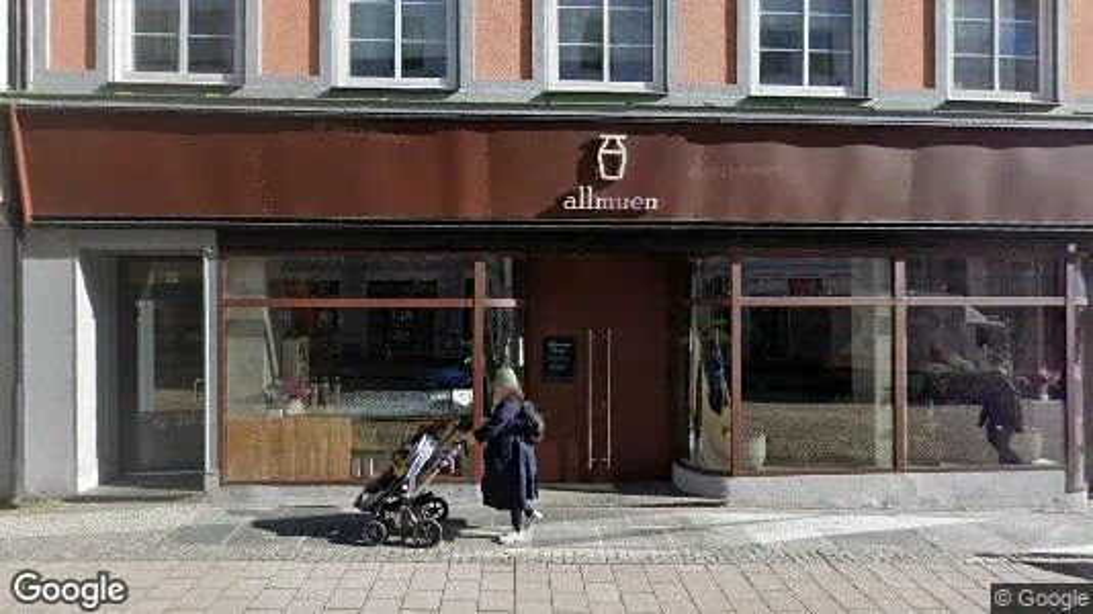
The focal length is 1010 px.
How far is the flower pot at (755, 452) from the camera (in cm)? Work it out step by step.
Opposite edges: (755, 434), (755, 470)
True size ≈ 39.2 cm
Apparent size = 470 - 434 = 36 px
Distance = focal length × true size / apparent size = 1010 × 39.2 / 36 = 1099.8 cm
